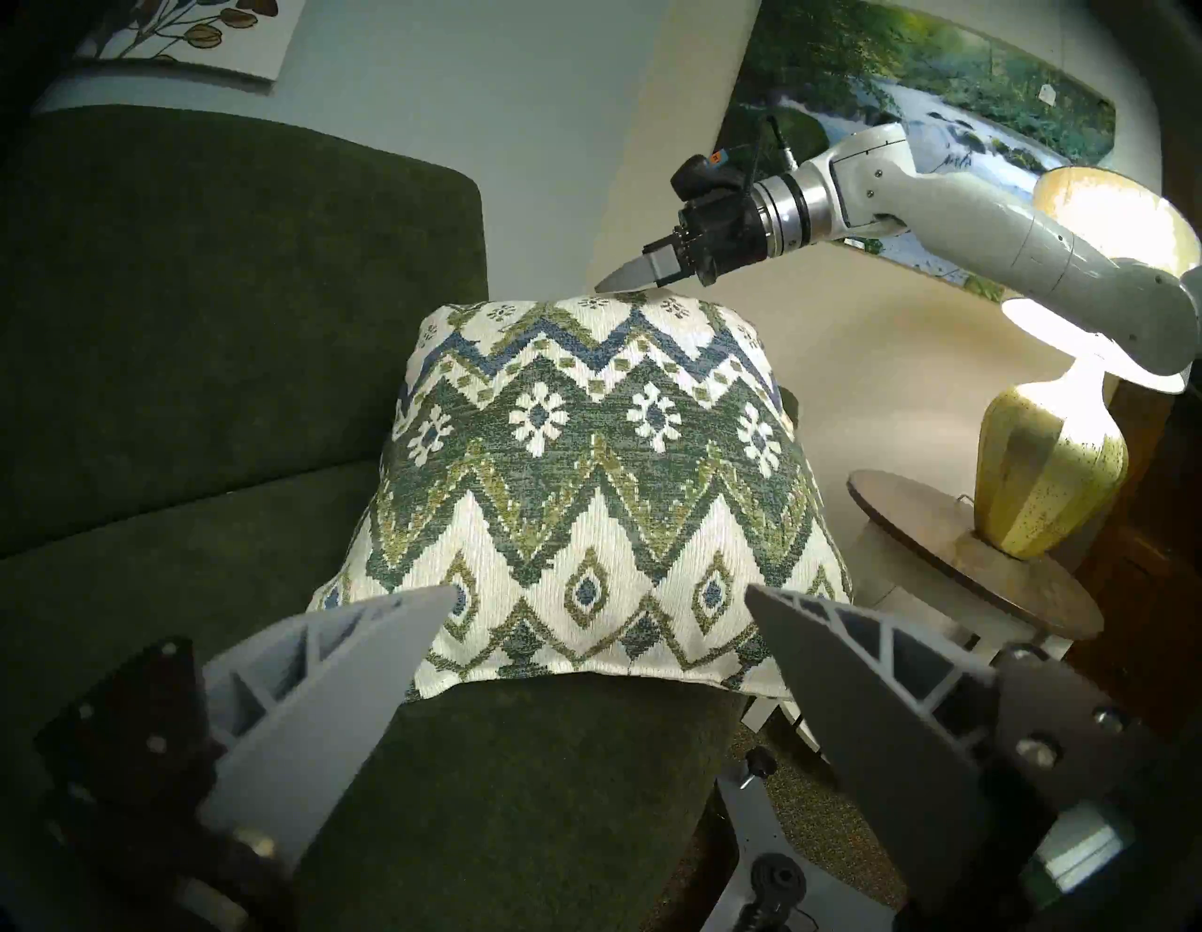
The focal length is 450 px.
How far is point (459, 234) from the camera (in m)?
0.71
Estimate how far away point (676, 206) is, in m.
1.51
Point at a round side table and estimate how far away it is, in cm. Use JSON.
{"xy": [975, 566], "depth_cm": 70.3}
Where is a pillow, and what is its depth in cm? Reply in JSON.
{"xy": [584, 487], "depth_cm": 29.7}
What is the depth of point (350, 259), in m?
0.54
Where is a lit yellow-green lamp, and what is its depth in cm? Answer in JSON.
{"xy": [1047, 482], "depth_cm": 70.3}
